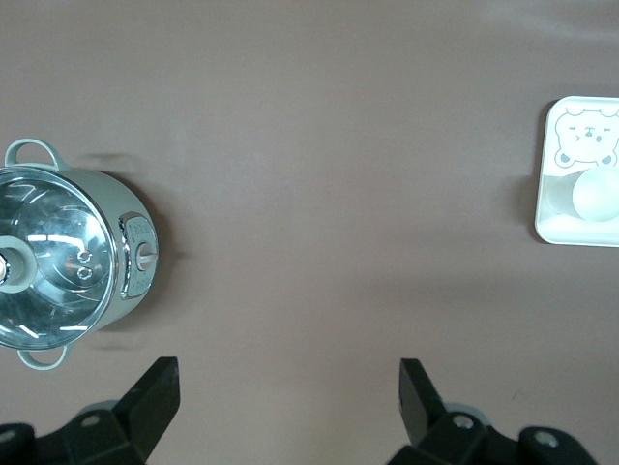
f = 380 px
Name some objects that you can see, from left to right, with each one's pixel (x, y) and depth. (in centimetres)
1. electric cooking pot: [78, 250]; 55.0 cm
2. white tray: [577, 203]; 49.4 cm
3. white cup: [592, 194]; 48.6 cm

